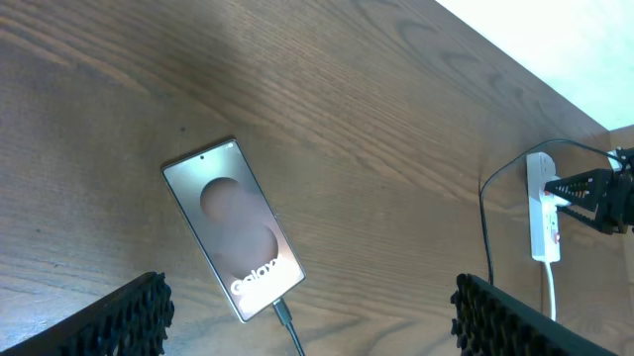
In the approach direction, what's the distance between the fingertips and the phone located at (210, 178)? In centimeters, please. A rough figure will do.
Roughly 20 cm ahead of the tips.
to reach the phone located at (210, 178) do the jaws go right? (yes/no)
no
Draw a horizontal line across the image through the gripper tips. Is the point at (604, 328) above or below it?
In the image, the point at (604, 328) is below the gripper tips.
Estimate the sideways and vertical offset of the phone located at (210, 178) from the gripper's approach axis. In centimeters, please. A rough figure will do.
It's 10 cm to the left and 6 cm down.
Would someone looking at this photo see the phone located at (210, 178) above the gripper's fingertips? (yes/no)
Yes.
